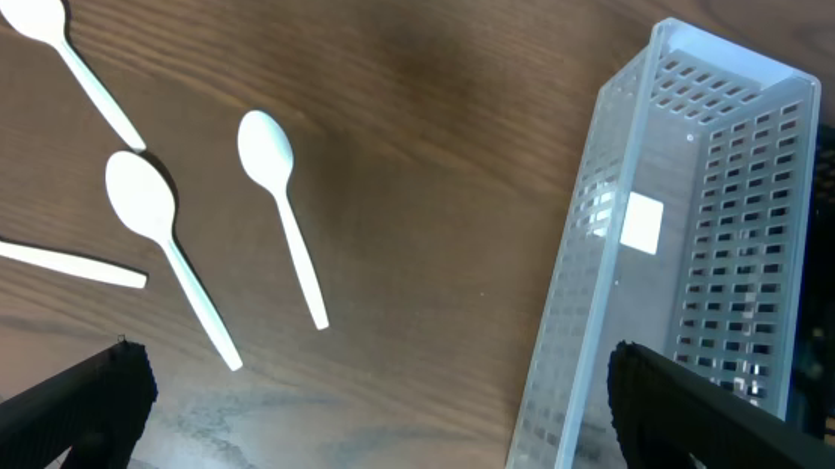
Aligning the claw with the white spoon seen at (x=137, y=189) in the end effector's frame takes 0.17 meters to the left and 0.07 meters down.
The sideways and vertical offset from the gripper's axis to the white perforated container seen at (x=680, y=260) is 0.25 meters to the right and 0.15 meters down.
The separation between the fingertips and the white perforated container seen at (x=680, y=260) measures 0.39 meters.
